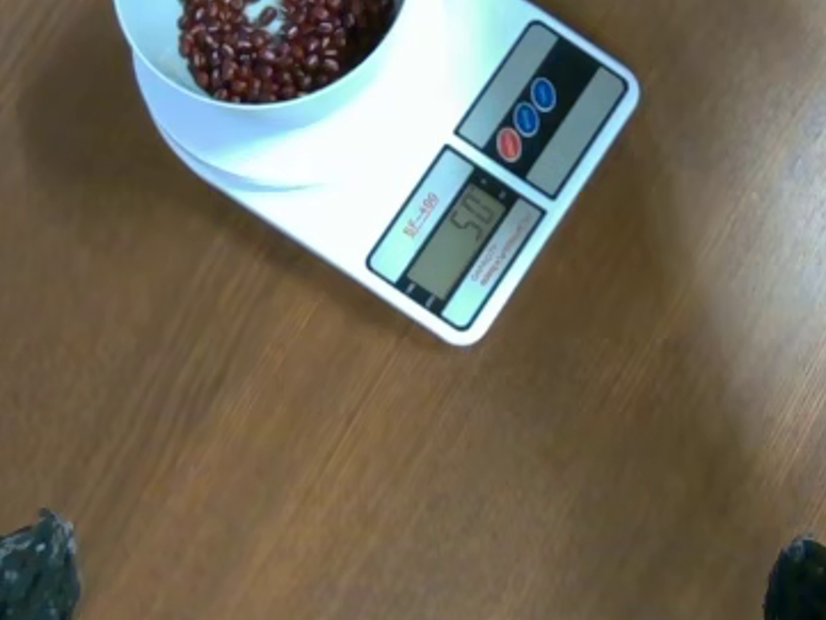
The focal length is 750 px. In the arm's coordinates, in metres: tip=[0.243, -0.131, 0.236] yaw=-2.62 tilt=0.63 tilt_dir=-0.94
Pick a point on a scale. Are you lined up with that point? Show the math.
Scale: at (424, 184)
Spot straight below the gripper: (473, 477)
Error right in the image ≈ -0.022 m
Error up in the image ≈ 0.131 m
Image right, in the arm's axes = (cos(yaw), sin(yaw)) = (cos(-2.62), sin(-2.62)) = (-0.867, -0.498)
Image up, in the arm's axes = (-sin(yaw), cos(yaw)) = (0.498, -0.867)
Move = error right × image right + error up × image up = -0.022 × (-0.867, -0.498) + 0.131 × (0.498, -0.867) = (0.084, -0.103) m
New position = tip + move = (0.243, -0.131) + (0.084, -0.103) = (0.327, -0.234) m
Length of the move = √(0.084² + (-0.103)²) = 0.133 m
Lined up (within 0.02 m)? 0.133 ≥ 0.02, so no
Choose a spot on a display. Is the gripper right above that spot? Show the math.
Display: at (474, 216)
Spot straight below the gripper: (473, 477)
Error right in the image ≈ 0.001 m
Error up in the image ≈ 0.117 m
Image right, in the arm's axes = (cos(yaw), sin(yaw)) = (cos(-2.62), sin(-2.62)) = (-0.867, -0.498)
Image up, in the arm's axes = (-sin(yaw), cos(yaw)) = (0.498, -0.867)
Move = error right × image right + error up × image up = 0.001 × (-0.867, -0.498) + 0.117 × (0.498, -0.867) = (0.057, -0.102) m
New position = tip + move = (0.243, -0.131) + (0.057, -0.102) = (0.300, -0.233) m
Length of the move = √(0.057² + (-0.102)²) = 0.117 m
Lined up (within 0.02 m)? 0.117 ≥ 0.02, so no
